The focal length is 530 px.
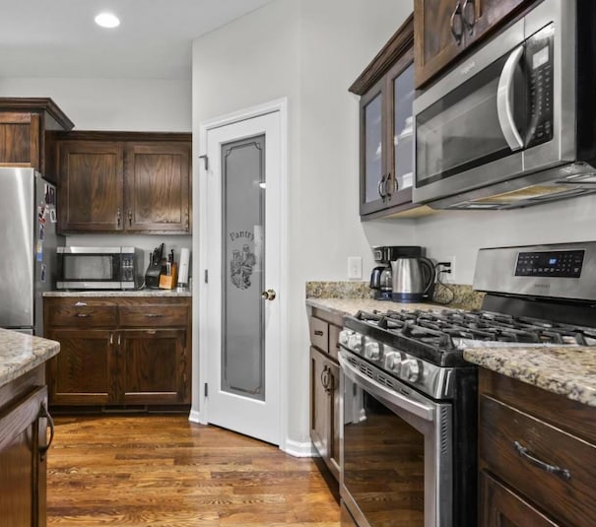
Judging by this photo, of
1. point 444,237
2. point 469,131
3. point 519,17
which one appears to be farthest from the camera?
point 444,237

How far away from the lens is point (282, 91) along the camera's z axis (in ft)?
10.2

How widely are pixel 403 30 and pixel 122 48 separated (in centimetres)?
249

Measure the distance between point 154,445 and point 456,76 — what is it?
2612 millimetres

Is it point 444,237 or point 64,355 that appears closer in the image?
point 444,237

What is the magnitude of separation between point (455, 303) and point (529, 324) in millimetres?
917

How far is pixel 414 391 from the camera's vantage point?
1.28m

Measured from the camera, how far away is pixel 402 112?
243cm

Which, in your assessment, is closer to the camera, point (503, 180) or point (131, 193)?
point (503, 180)

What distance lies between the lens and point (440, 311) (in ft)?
6.64

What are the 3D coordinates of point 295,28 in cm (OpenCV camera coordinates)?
(-2, -137, 307)

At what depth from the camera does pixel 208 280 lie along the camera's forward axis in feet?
11.6

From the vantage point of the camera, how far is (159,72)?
14.5ft

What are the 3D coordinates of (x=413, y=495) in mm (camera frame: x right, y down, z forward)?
(289, 583, 1323)

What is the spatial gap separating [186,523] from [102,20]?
310 centimetres

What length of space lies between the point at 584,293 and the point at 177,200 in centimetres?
333

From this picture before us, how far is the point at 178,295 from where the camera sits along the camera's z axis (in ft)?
12.6

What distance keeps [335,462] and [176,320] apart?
1885mm

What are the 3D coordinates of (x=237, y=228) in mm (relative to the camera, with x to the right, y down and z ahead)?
(-388, -229, 3402)

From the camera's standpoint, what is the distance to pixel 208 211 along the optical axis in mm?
3539

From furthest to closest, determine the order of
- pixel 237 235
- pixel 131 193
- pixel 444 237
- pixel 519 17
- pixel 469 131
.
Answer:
pixel 131 193
pixel 237 235
pixel 444 237
pixel 469 131
pixel 519 17

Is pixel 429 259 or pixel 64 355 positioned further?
pixel 64 355

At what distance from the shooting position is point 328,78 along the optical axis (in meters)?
3.07
